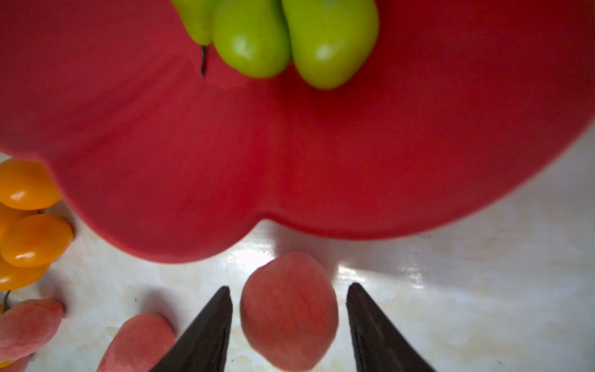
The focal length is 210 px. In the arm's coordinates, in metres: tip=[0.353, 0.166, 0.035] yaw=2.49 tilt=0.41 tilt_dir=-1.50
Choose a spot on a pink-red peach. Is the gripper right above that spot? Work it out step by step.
Pink-red peach: at (290, 312)
Where the gripper would land: (287, 296)
Gap right in the picture: about 0.004 m
Gap up in the picture: about 0.004 m
Picture right, in the arm's axes = (cos(yaw), sin(yaw)) = (cos(2.49), sin(2.49)) = (-0.795, 0.606)
Picture up, in the arm's axes = (-sin(yaw), cos(yaw)) = (-0.606, -0.795)
Move = gap right * picture right + gap up * picture up = 0.004 * (-0.795, 0.606) + 0.004 * (-0.606, -0.795) = (-0.006, -0.001) m
Target = tip + move = (0.353, 0.166) + (-0.006, -0.001) = (0.347, 0.165) m
Distance to move = sqrt((-0.006)^2 + (-0.001)^2) = 0.006 m
Lined up (within 0.02 m)? 0.006 < 0.02, so yes
